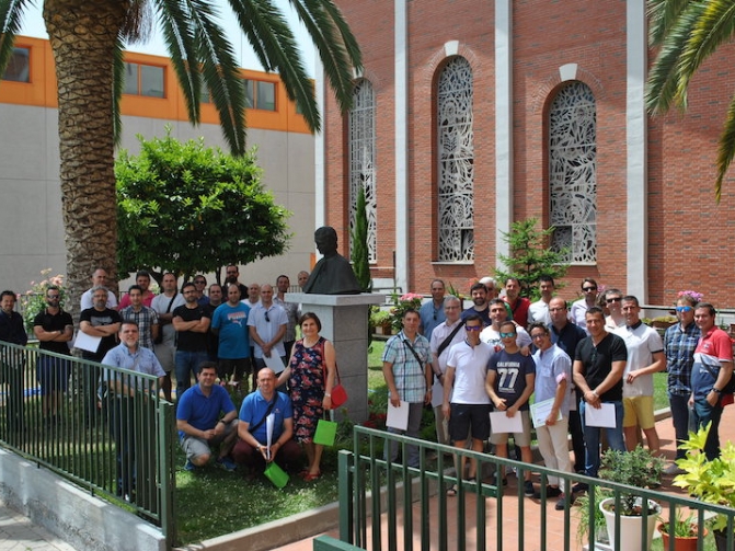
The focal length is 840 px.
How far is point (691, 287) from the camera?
18527 millimetres

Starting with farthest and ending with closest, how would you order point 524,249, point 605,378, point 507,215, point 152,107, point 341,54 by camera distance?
1. point 152,107
2. point 507,215
3. point 524,249
4. point 341,54
5. point 605,378

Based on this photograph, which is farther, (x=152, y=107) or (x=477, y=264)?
(x=152, y=107)

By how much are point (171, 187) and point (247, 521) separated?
16.1 metres

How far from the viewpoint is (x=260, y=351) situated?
1097 centimetres

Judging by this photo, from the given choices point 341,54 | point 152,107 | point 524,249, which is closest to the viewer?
point 341,54

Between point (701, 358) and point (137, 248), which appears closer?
point (701, 358)

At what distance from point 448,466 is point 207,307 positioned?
4.00 meters

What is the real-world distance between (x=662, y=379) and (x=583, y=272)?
262 inches

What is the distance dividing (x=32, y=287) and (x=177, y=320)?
1733 cm

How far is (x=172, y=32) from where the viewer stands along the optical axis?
43.3 ft

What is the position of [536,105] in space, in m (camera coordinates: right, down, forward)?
(4.23, -4.25, 21.09)

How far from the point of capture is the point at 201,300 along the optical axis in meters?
11.0

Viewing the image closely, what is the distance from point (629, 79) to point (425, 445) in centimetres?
1681

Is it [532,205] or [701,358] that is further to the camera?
[532,205]

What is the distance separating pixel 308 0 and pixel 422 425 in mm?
6688

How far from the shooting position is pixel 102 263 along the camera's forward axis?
11.4 m

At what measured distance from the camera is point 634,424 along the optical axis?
8.35 m

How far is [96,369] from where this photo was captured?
730cm

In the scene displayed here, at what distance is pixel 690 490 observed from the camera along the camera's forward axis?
460 centimetres

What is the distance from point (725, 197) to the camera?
17.8 meters

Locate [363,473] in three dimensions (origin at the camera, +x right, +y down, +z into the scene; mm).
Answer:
(-24, 1100, 4672)

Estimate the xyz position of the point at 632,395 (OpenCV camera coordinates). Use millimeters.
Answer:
(2583, 1174, 8201)
